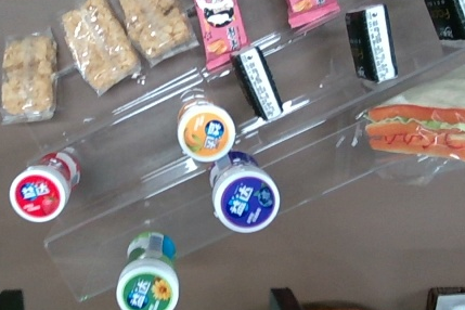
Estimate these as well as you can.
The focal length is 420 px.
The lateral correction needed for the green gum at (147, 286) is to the left.
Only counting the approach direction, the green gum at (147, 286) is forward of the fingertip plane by twenty centimetres.
